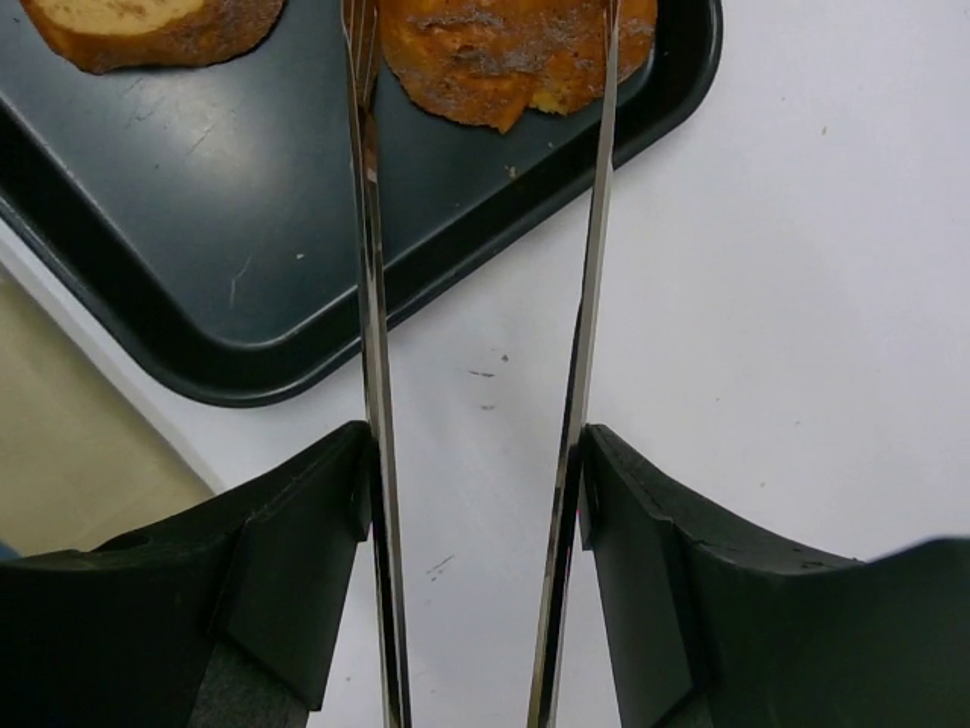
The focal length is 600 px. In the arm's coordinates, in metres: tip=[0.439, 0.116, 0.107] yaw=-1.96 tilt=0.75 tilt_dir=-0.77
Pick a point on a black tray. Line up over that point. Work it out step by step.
Black tray: pixel (184, 197)
Spot straight below the gripper: (411, 367)
Gap right in the picture: about -0.075 m
Gap up in the picture: about 0.063 m
Picture right, in the arm's axes = (cos(yaw), sin(yaw)) = (cos(-1.96), sin(-1.96)) = (-0.379, -0.925)
Picture up, in the arm's axes = (-sin(yaw), cos(yaw)) = (0.925, -0.379)
Move = gap right * picture right + gap up * picture up = -0.075 * (-0.379, -0.925) + 0.063 * (0.925, -0.379) = (0.087, 0.045) m
New position = tip + move = (0.439, 0.116) + (0.087, 0.045) = (0.526, 0.161) m
Length of the move = sqrt(0.087^2 + 0.045^2) = 0.098 m
Already lined up (within 0.02 m)? 0.098 >= 0.02, so no
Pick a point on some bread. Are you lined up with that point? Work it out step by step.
Bread: pixel (102, 37)
Spot straight below the gripper: (411, 367)
Gap right in the picture: about -0.089 m
Gap up in the picture: about 0.105 m
Picture right, in the arm's axes = (cos(yaw), sin(yaw)) = (cos(-1.96), sin(-1.96)) = (-0.379, -0.925)
Picture up, in the arm's axes = (-sin(yaw), cos(yaw)) = (0.925, -0.379)
Move = gap right * picture right + gap up * picture up = -0.089 * (-0.379, -0.925) + 0.105 * (0.925, -0.379) = (0.131, 0.043) m
New position = tip + move = (0.439, 0.116) + (0.131, 0.043) = (0.570, 0.159) m
Length of the move = sqrt(0.131^2 + 0.043^2) = 0.138 m
Lined up (within 0.02 m)? 0.138 >= 0.02, so no
